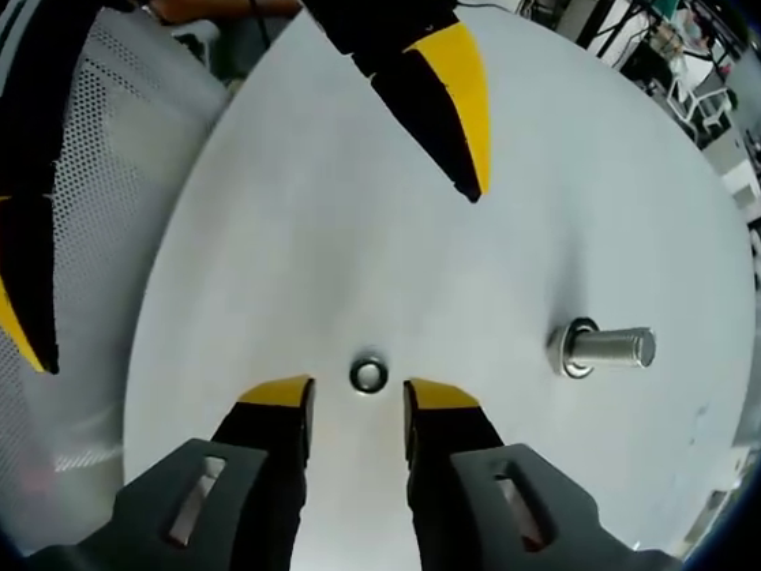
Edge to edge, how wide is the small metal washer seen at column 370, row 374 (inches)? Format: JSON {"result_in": 0.7}
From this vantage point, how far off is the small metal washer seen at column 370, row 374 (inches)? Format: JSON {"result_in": 5.3}
